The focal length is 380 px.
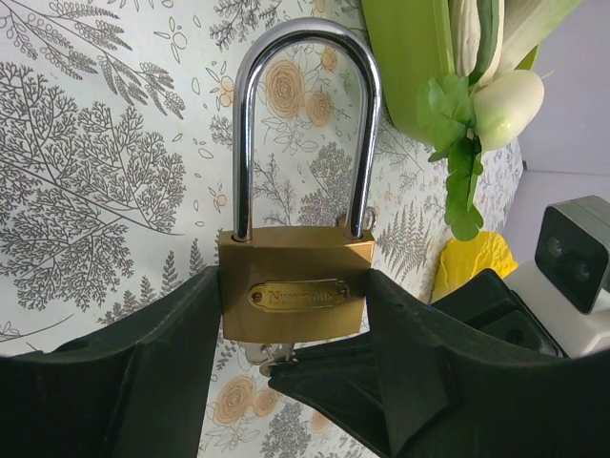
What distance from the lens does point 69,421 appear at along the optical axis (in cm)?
5.3

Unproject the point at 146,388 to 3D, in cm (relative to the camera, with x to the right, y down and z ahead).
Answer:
(-2.9, 3.0, 7.1)

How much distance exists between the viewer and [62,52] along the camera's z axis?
16.3 cm

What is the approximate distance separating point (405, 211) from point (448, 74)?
0.669ft

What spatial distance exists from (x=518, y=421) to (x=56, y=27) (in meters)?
0.207

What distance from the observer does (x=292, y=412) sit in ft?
1.167

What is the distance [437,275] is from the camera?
0.565 metres

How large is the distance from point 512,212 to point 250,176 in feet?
2.990

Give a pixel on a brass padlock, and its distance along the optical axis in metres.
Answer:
(294,291), 0.141 metres

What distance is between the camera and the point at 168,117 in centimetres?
20.5

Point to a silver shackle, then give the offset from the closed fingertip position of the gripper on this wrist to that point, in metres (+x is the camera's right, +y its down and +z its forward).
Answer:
(305, 38), offset (0.004, -0.076, -0.039)

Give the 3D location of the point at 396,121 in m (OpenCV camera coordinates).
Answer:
(0.097, -0.108, 0.364)

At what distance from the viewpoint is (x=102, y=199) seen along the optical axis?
7.41 inches

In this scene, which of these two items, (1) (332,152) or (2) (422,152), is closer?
(1) (332,152)

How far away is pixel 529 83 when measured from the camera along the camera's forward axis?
354mm

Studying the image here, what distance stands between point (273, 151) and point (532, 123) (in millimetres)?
706

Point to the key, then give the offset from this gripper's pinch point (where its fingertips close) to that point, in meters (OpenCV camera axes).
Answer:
(272, 355), offset (-0.010, 0.039, 0.024)

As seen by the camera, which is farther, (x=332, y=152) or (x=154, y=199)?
(x=332, y=152)

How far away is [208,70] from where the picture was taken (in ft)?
0.713

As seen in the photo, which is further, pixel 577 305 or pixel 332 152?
pixel 332 152
